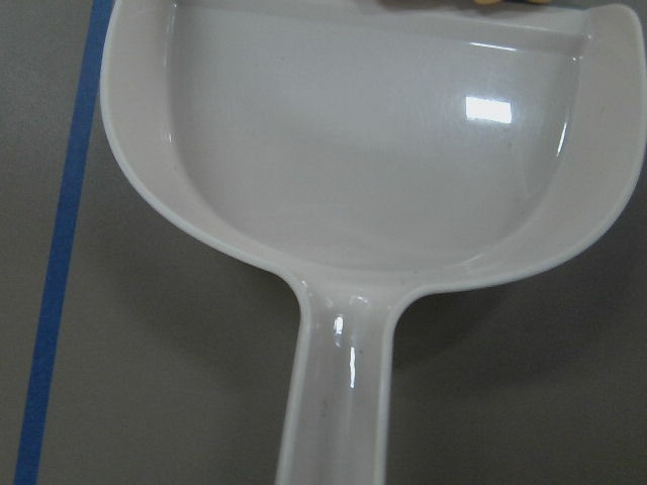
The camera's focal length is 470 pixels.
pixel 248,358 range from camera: 8.4in
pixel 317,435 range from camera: 6.9in
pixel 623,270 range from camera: 8.7in
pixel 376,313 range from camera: 7.4in
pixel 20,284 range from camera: 8.6in
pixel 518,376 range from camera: 8.4in
